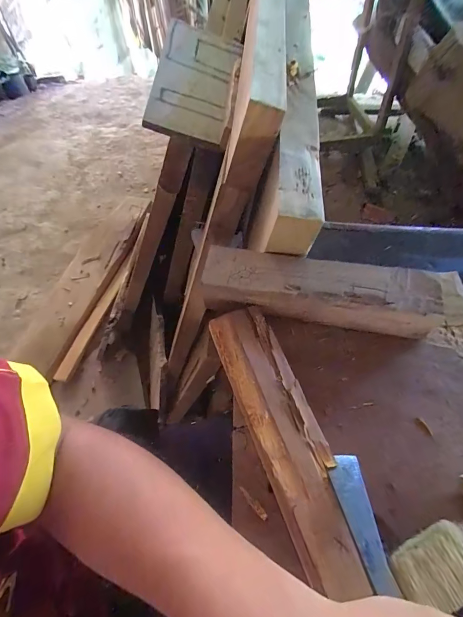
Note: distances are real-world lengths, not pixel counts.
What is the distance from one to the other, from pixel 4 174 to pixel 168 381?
1.52 m

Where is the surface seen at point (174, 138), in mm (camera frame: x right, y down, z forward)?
(-80, -241, 473)

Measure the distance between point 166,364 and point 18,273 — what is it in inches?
32.00

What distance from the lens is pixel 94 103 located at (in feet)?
6.42

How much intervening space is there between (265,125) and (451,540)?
1.096 feet

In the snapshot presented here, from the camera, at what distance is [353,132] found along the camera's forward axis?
1.79m

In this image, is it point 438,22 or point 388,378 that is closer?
point 388,378

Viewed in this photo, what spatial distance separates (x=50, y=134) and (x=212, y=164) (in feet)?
5.49

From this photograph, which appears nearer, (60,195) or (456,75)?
(456,75)

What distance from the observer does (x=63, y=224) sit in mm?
1327

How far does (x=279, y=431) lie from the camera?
0.23 metres

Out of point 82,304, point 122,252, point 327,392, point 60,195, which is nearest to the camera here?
point 327,392

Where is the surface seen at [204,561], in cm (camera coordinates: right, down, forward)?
(-1.3, 12.6, 16.7)

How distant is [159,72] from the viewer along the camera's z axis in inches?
20.45

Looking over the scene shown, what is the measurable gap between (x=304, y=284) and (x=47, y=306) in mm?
1073

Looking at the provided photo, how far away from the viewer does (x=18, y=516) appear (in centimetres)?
21.0

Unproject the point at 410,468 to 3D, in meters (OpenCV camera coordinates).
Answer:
(0.130, 0.116, 0.243)

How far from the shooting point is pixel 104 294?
1.09 m

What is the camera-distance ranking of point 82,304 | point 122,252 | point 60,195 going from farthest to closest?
point 60,195, point 122,252, point 82,304

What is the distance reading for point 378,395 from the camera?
0.27 meters

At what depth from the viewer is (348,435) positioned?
25.7 cm

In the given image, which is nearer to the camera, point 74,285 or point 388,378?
point 388,378
